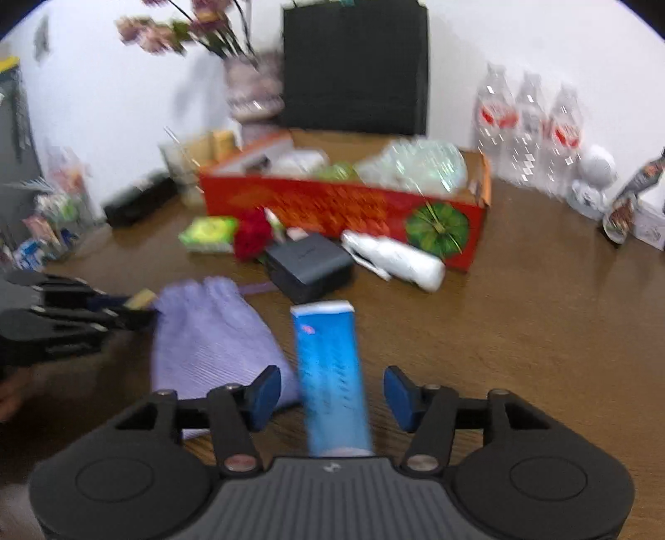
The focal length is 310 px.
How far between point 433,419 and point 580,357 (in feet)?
0.700

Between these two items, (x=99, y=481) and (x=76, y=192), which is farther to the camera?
(x=76, y=192)

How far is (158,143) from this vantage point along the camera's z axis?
2.730ft

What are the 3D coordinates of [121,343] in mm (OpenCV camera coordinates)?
(-186, 38, 227)

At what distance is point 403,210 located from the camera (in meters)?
0.260

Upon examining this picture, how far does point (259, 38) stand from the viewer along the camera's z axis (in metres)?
0.449

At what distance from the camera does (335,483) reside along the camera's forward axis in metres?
0.051

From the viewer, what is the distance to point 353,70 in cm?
40.1

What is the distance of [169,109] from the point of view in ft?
2.384

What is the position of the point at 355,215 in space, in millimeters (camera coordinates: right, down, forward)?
(23, -80, 285)

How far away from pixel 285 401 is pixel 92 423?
0.154m

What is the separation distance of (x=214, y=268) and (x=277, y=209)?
91 millimetres

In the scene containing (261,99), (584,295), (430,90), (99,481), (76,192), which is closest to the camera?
(99,481)

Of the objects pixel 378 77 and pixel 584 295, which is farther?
pixel 378 77

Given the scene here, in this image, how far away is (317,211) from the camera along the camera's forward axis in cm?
30.0

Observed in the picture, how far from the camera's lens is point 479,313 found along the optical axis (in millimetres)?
236

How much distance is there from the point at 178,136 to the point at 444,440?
3.370 feet

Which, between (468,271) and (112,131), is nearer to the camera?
(468,271)

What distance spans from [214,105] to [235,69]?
0.833ft

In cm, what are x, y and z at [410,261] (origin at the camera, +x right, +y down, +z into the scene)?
(6.6, -3.2, 25.2)

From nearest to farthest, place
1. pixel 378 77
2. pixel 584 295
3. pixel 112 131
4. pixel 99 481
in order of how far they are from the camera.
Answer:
pixel 99 481, pixel 584 295, pixel 378 77, pixel 112 131

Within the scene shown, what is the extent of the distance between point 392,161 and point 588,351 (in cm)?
28.5

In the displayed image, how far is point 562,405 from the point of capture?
164mm
